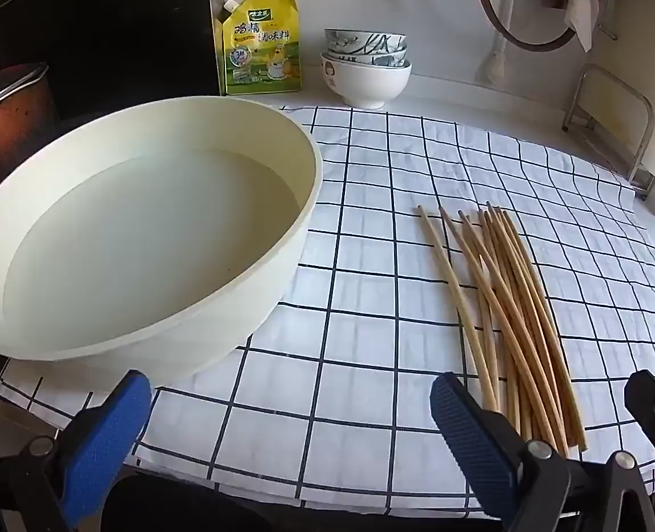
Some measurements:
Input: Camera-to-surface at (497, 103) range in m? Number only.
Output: 0.550
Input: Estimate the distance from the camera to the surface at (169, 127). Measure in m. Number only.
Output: 0.312
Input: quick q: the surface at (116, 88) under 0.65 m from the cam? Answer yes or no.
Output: Yes.
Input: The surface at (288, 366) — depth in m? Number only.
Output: 0.205
